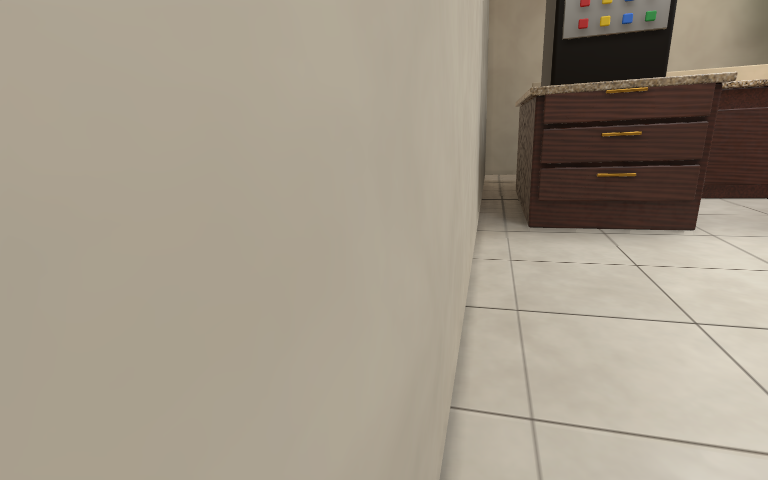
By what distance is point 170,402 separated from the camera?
0.351ft

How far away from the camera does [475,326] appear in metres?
1.39

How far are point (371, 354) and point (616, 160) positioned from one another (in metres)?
2.61

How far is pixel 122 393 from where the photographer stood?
0.304 feet

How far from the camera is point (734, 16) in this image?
14.292 feet

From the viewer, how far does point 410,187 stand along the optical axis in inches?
16.46

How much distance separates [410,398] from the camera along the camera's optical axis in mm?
454

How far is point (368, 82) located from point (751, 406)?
1272 mm

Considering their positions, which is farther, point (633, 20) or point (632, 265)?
point (633, 20)

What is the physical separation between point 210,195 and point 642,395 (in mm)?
1231

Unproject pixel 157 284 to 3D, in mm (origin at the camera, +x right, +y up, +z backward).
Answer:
(-61, -12, -102)

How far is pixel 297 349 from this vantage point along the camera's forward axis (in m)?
0.18

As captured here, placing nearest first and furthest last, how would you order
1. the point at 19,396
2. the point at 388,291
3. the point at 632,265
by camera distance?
the point at 19,396
the point at 388,291
the point at 632,265

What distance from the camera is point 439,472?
2.579ft

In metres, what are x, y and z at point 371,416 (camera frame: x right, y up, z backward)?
(-0.010, -0.141, -0.298)

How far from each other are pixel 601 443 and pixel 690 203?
85.45 inches

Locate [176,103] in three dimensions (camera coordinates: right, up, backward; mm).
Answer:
(-59, 39, -106)

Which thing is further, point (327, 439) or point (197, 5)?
point (327, 439)

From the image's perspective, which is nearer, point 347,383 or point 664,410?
point 347,383

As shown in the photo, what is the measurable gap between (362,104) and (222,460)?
0.22 metres

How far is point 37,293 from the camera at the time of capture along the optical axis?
0.244 ft

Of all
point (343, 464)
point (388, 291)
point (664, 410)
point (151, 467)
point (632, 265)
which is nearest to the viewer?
point (151, 467)

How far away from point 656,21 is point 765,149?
163.9cm
